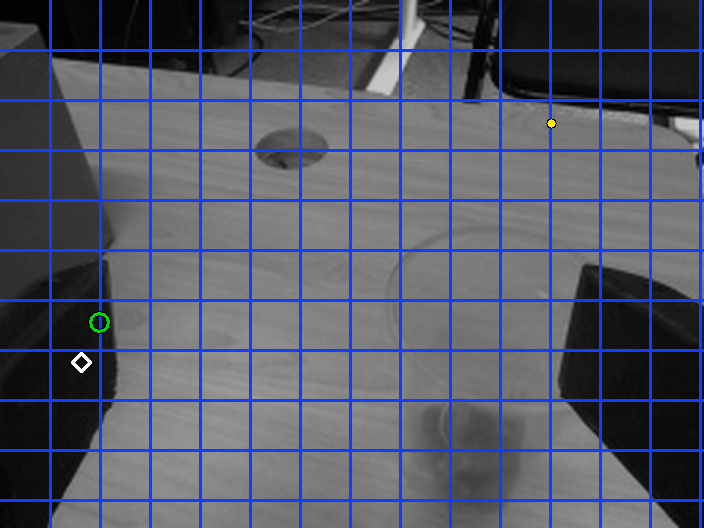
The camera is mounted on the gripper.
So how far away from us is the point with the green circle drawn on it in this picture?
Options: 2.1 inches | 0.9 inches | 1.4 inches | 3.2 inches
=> 3.2 inches
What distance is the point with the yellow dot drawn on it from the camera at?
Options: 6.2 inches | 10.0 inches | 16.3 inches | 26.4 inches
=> 16.3 inches
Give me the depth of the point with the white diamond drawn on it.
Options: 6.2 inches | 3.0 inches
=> 3.0 inches
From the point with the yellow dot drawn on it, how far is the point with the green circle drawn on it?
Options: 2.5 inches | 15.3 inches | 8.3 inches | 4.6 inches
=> 15.3 inches
